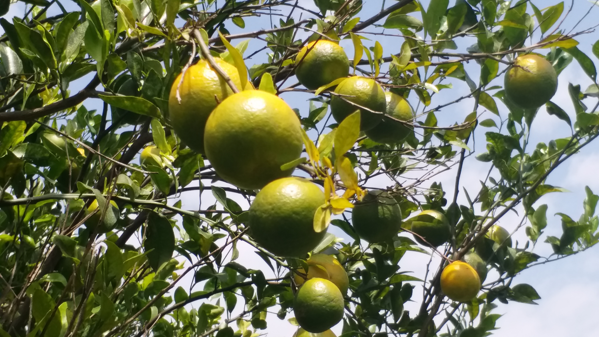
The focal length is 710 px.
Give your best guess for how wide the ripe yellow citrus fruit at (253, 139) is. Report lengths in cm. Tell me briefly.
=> About 7.8 cm.
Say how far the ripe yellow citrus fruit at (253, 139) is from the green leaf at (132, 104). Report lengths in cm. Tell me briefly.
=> Around 16.6 cm.
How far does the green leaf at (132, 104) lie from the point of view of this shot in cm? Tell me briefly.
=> 66.7 cm or so.
